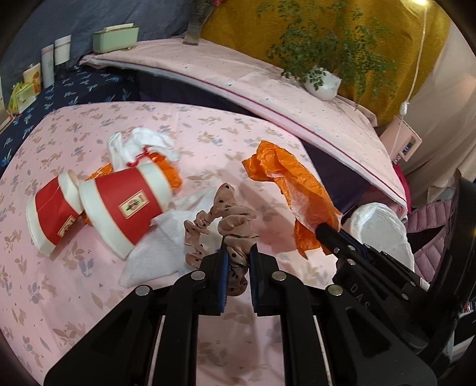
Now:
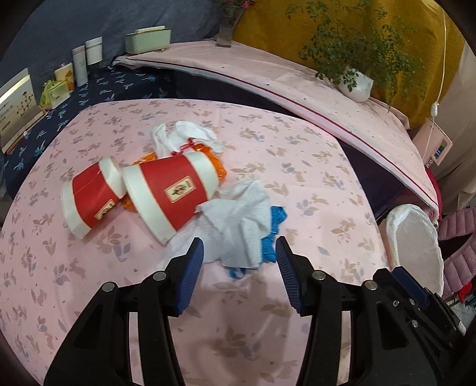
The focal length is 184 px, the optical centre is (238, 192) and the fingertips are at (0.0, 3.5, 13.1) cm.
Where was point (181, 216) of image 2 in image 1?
[137, 231]
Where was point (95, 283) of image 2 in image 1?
[66, 300]
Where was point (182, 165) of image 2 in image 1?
[134, 178]
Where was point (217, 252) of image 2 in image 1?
[175, 265]
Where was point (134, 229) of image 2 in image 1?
[95, 244]
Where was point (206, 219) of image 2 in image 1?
[161, 232]
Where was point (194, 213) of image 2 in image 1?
[150, 227]
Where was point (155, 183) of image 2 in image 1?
[110, 199]
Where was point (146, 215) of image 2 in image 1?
[103, 231]
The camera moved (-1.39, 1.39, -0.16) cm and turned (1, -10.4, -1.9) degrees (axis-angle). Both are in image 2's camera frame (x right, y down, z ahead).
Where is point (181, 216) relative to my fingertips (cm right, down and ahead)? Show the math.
In image 1: (137, 231)
Lens distortion: too large to triangulate
Estimated depth ≈ 17.5 cm
Right of the camera ≈ -5.6 cm
Down from the camera ≈ 2.4 cm
Offset = (right, down, depth) - fingertips = (-5.6, 2.4, 17.5) - (0.0, 3.5, 13.1) = (-5.6, -1.1, 4.4) cm
Between the fingers? no
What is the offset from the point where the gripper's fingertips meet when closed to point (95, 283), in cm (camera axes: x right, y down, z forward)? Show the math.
In image 1: (66, 300)
Lens distortion: too large to triangulate
Estimated depth ≈ 13.0 cm
Right of the camera ≈ -15.1 cm
Down from the camera ≈ 9.6 cm
Offset = (right, down, depth) - fingertips = (-15.1, 9.6, 13.0) - (0.0, 3.5, 13.1) = (-15.1, 6.1, -0.1) cm
Between the fingers? no
